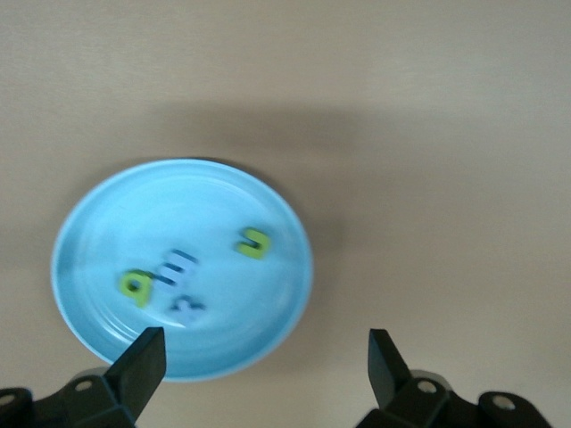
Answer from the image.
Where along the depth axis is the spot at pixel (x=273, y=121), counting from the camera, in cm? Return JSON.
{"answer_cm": 28}
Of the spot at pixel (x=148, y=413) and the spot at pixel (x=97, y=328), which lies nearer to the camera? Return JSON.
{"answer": "spot at pixel (x=97, y=328)"}
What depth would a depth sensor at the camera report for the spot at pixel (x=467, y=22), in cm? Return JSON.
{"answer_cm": 29}
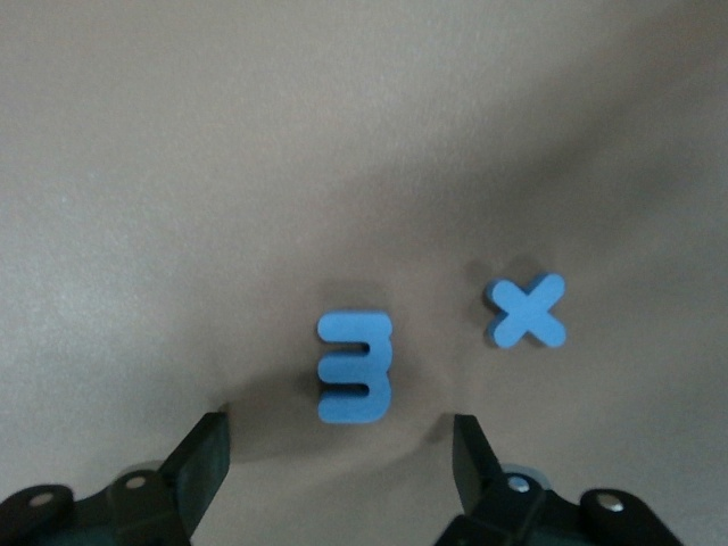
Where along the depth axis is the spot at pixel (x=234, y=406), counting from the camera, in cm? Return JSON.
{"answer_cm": 15}
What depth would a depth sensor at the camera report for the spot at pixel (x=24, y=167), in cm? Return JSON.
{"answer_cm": 14}
